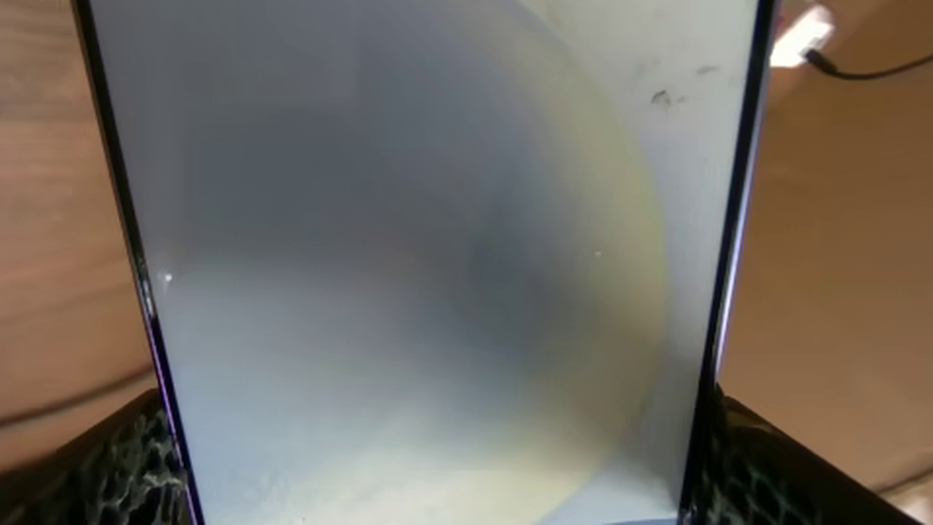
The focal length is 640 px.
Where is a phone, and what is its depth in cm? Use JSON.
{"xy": [428, 41], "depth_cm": 6.8}
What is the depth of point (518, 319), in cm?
7.9
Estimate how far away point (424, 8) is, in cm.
6.7
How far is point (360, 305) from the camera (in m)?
0.078
